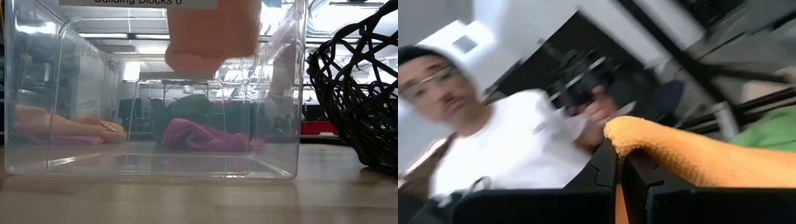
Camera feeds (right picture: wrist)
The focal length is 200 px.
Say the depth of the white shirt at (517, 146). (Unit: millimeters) 476 mm
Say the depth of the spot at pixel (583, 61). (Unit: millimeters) 465 mm
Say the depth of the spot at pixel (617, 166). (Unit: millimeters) 80 mm
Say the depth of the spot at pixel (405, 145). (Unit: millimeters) 2723 mm
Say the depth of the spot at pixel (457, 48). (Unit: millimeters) 3199 mm
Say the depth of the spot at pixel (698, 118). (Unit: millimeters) 773 mm
